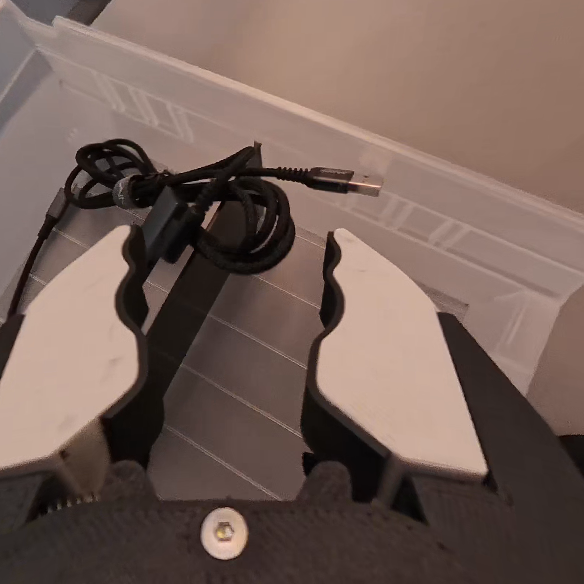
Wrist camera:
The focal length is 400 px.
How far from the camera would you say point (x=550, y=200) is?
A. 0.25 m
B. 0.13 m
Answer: A. 0.25 m
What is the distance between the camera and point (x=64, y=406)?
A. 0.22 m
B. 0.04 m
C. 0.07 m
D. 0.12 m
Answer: C. 0.07 m
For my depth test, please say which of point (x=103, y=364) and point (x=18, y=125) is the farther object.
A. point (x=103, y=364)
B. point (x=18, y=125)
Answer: B. point (x=18, y=125)
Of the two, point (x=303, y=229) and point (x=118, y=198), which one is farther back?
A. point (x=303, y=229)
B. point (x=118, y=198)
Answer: A. point (x=303, y=229)
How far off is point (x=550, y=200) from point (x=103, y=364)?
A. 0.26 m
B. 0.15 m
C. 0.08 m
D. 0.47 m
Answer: A. 0.26 m
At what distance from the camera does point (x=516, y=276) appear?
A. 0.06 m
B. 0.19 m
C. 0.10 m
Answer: B. 0.19 m
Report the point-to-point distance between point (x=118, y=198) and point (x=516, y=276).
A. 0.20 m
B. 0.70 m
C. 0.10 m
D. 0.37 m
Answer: A. 0.20 m
